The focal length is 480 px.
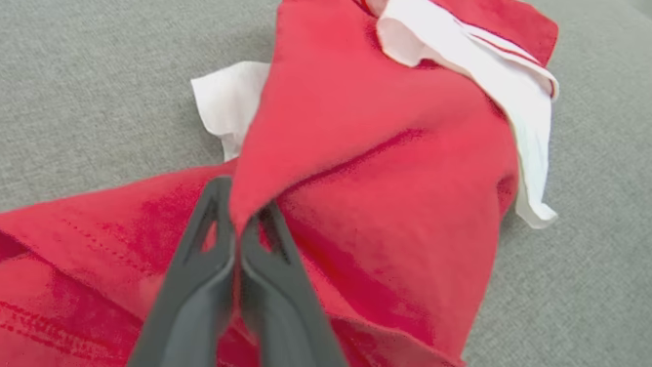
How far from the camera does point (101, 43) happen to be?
22.9 centimetres

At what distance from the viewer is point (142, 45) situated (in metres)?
0.24

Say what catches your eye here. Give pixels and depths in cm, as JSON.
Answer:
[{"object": "fabric", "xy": [368, 152], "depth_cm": 14.9}]

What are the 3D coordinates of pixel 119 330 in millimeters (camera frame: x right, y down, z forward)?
(-60, 43, 132)

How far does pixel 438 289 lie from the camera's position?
13.7 cm

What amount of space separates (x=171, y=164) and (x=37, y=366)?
9.8cm

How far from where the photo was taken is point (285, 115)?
14.3 cm

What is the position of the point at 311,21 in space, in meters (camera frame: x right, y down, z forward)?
(-0.006, -0.066, 0.195)

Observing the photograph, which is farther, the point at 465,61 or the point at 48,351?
the point at 465,61

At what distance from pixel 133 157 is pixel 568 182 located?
0.24 meters

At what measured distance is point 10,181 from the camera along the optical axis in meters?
0.16

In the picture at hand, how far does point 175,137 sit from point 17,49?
0.308ft

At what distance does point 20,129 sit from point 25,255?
0.08 meters

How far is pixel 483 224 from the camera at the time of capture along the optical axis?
160 millimetres

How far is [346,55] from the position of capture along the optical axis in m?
0.18

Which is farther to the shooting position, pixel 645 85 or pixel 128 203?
pixel 645 85

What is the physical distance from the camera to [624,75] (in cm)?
41.6

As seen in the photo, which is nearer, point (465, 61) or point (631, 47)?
point (465, 61)
